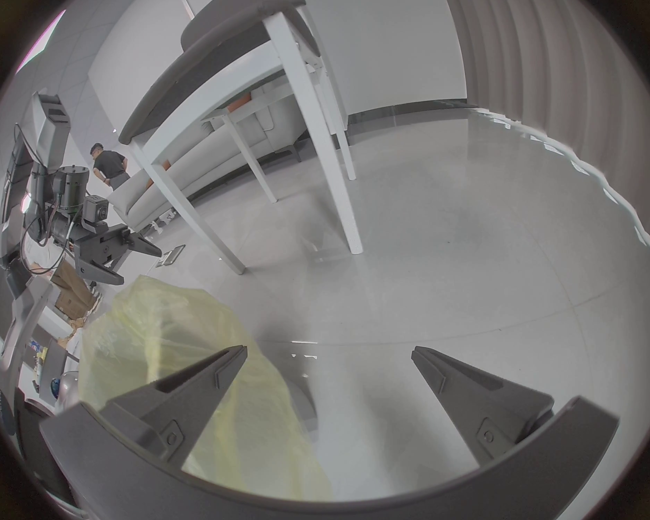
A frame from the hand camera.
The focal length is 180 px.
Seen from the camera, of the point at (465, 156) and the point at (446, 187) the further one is the point at (465, 156).
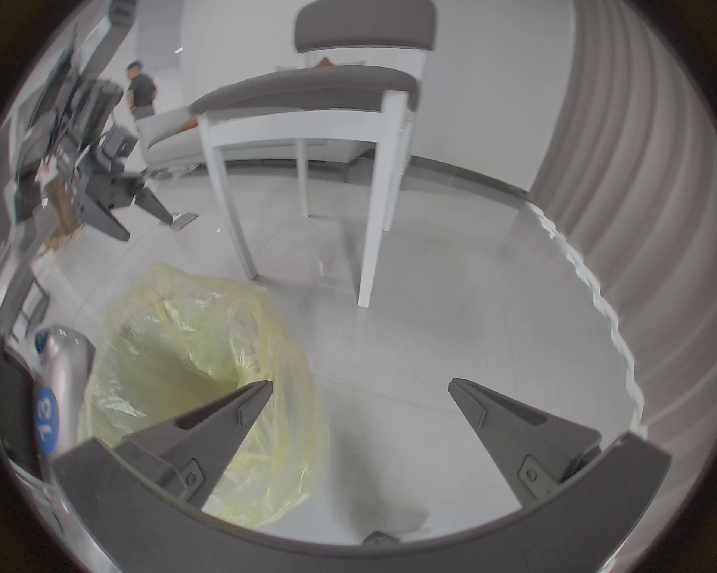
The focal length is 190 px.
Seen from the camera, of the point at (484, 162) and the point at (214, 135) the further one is the point at (484, 162).
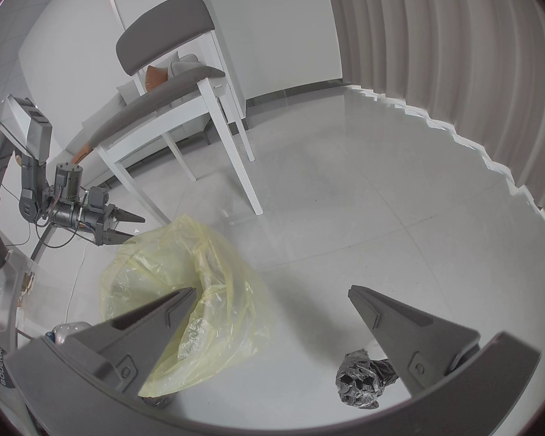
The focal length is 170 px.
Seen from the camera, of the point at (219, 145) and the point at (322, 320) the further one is the point at (219, 145).
